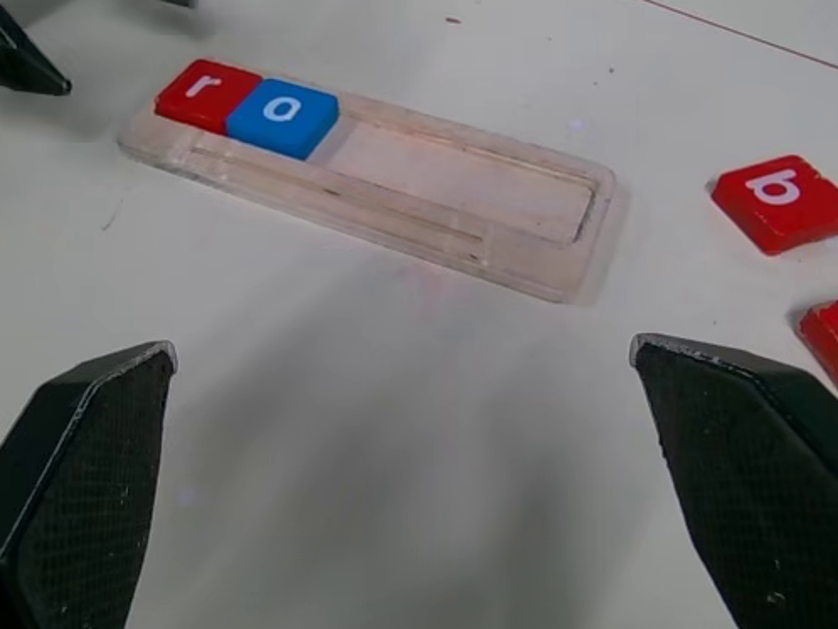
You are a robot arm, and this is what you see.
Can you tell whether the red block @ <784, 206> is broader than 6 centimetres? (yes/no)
No
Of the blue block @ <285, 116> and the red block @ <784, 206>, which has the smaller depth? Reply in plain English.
Of the blue block @ <285, 116> and the red block @ <784, 206>, the shallower in depth is the red block.
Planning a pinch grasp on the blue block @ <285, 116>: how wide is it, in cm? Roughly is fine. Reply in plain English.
The physical width of the blue block @ <285, 116> comes out to 3 centimetres.
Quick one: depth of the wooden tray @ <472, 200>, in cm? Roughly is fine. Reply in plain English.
In camera coordinates, the wooden tray @ <472, 200> has a depth of 21 centimetres.
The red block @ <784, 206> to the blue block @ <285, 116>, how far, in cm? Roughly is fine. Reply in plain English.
The vector from the red block @ <784, 206> to the blue block @ <285, 116> has a length of 16 centimetres.
